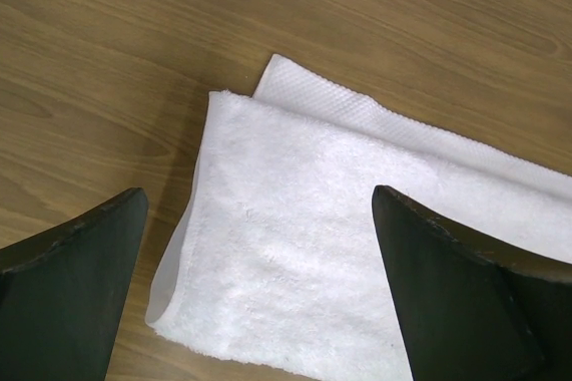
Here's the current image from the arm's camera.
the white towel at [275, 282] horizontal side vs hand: right
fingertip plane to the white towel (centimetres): 3
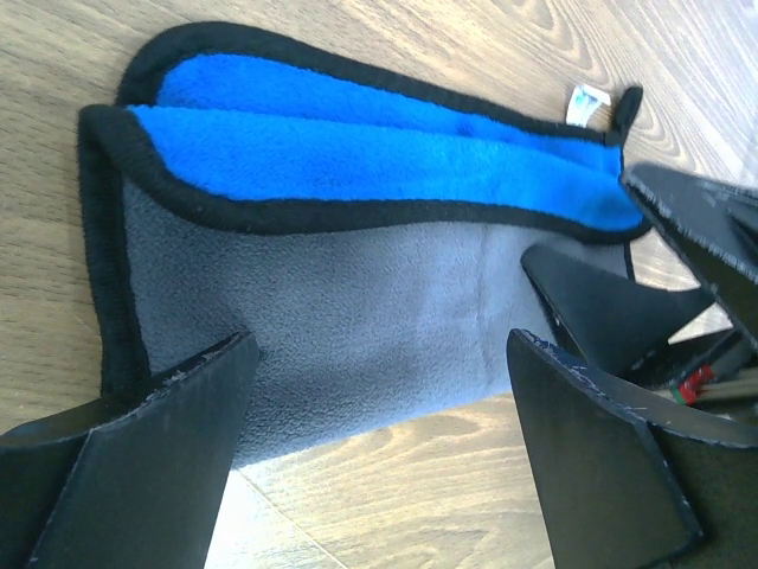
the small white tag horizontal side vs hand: right
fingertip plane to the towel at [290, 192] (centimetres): 3
